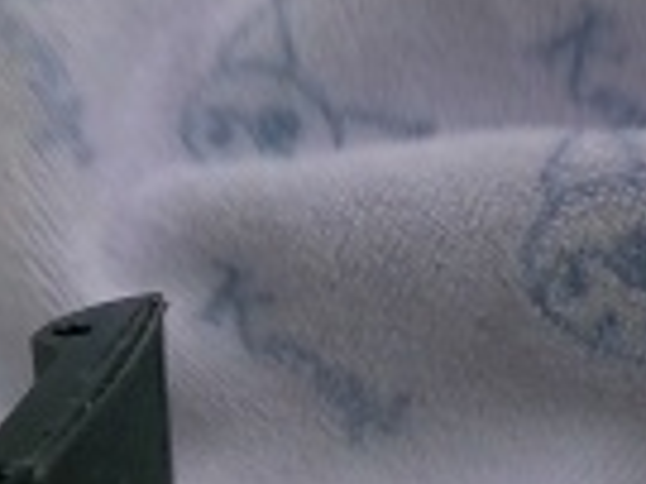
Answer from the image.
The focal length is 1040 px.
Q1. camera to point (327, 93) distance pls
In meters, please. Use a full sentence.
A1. The distance between the lens and point (327, 93) is 0.120 meters.

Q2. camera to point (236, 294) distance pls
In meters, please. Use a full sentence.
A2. The distance between the lens and point (236, 294) is 0.106 meters.

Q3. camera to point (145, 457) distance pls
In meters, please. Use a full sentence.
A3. The distance between the lens and point (145, 457) is 0.086 meters.

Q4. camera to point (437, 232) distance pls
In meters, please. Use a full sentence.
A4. The distance between the lens and point (437, 232) is 0.101 meters.

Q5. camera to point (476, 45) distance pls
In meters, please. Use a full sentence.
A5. The distance between the lens and point (476, 45) is 0.122 meters.

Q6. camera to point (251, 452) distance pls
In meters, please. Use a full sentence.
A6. The distance between the lens and point (251, 452) is 0.101 meters.

